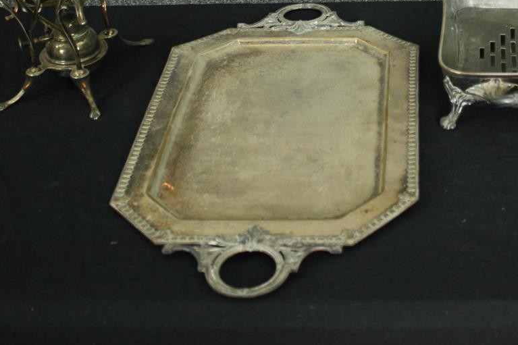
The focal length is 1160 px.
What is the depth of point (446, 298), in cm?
107.1
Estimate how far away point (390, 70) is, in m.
1.346
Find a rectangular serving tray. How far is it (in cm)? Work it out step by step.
Location: (275, 143)
Endpoints: (126, 216), (415, 73)
Apparent size = √((415 − 126)² + (216 − 73)²) = 322 px
Real size ≈ 34.2 cm
Distance = focal length × real size ÷ apparent size = 1160 × 34.2 ÷ 322 = 123.2 cm
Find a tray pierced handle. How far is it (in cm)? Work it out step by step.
Location: (248, 244)
Endpoints: (163, 252), (341, 250)
Apparent size = √((341 − 163)² + (252 − 250)²) = 178 px
Real size ≈ 16.9 cm
Distance = focal length × real size ÷ apparent size = 1160 × 16.9 ÷ 178 = 110.1 cm
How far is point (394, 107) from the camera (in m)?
1.279
